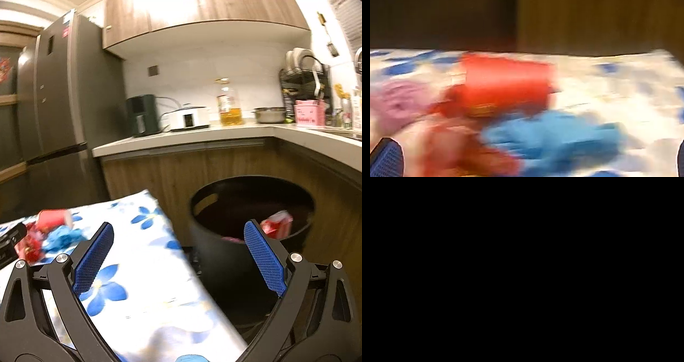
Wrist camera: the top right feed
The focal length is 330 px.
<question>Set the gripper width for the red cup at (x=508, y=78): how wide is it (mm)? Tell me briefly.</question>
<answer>Probably around 56 mm.</answer>
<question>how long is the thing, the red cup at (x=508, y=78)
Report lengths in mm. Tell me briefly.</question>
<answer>I make the red cup at (x=508, y=78) about 83 mm.</answer>
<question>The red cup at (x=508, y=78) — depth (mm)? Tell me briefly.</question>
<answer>About 284 mm from the camera.</answer>
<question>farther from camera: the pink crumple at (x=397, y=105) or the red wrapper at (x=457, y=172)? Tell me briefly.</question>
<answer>The pink crumple is further.</answer>
